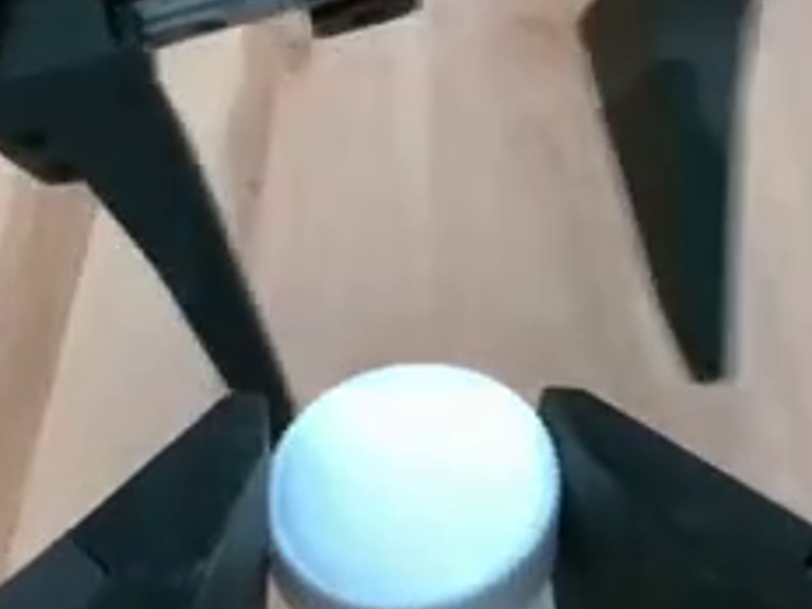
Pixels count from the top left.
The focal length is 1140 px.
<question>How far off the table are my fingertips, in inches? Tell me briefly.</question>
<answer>The drop is 4.8 in.</answer>
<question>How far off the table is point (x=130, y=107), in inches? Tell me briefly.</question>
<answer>Its height is 4.2 in.</answer>
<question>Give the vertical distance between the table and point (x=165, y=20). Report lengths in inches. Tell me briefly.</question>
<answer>It's 4.2 in up.</answer>
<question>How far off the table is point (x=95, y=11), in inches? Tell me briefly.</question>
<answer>Its height is 4.7 in.</answer>
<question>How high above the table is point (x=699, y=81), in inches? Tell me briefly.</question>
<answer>Its height is 3.6 in.</answer>
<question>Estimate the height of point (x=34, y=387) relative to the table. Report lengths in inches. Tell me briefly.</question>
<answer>Its height is 0.0 in.</answer>
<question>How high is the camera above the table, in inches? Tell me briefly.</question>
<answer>It's 8.5 in up.</answer>
